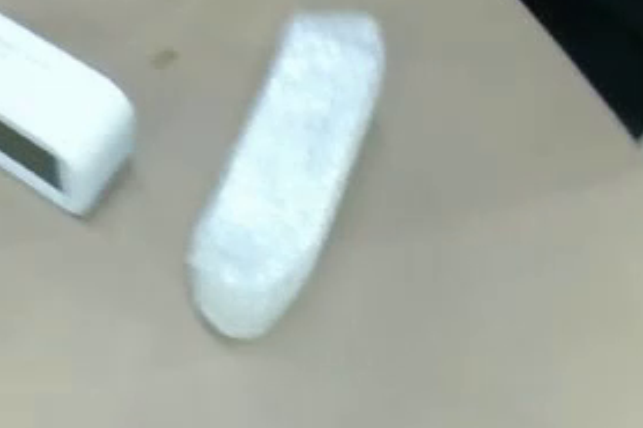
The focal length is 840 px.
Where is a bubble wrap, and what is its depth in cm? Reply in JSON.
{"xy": [260, 237], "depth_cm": 37.6}
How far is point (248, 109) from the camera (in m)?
0.48
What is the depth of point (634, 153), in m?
0.51
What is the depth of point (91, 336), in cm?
43.3
